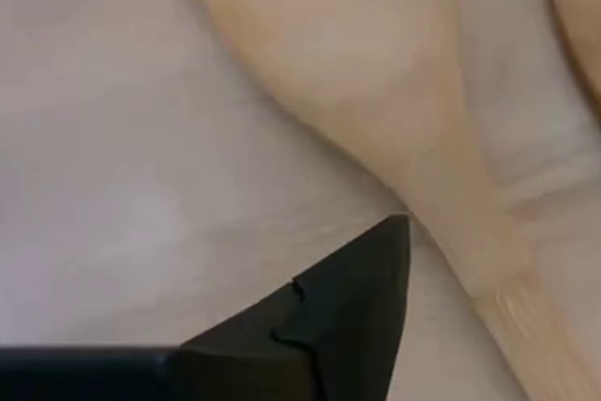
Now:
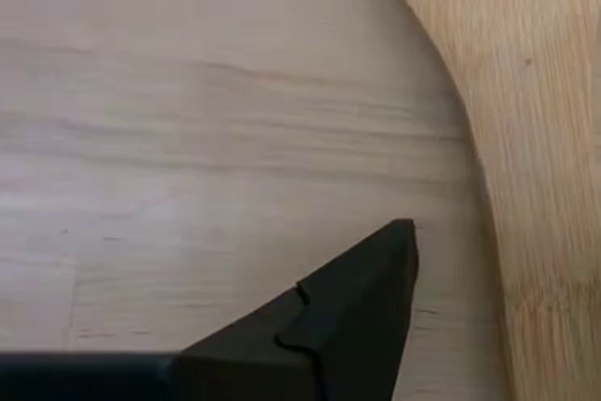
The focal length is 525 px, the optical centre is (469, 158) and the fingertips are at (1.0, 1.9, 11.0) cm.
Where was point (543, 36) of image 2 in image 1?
[434, 127]
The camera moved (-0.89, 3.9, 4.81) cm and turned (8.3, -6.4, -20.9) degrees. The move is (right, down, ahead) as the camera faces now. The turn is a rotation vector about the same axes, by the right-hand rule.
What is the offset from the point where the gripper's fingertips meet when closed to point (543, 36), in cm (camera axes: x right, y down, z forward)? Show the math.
In image 1: (434, 127)
Lens distortion: small
Without the rotation = (434, 127) rotated by (-8.3, 6.4, 20.9) degrees = (491, 202)
Parallax in y = 202 − 36 = 166 px
Pixels from centre = 202 − 158 = 44 px
Depth = (focal length × move down − pixels from centre × move ahead) / parallax = (525 × 3.9 − 44 × 4.81) / 166 = (2047.5 − 211.64) / 166 = 1835.86 / 166 = 11.1 cm
Right of the camera = (x − centre x) × depth / focal length = (543 − 469) × 11.1 / 525 = 1.6 cm
Down from the camera = (y − centre y) × depth / focal length = (36 − 158) × 11.1 / 525 = -2.6 cm
Offset = (right, down, depth) − fingertips = (1.6, -2.6, 11.1) − (1.0, 1.9, 11.0) = (0.6, -4.5, 0.1) cm
Between the fingers? no
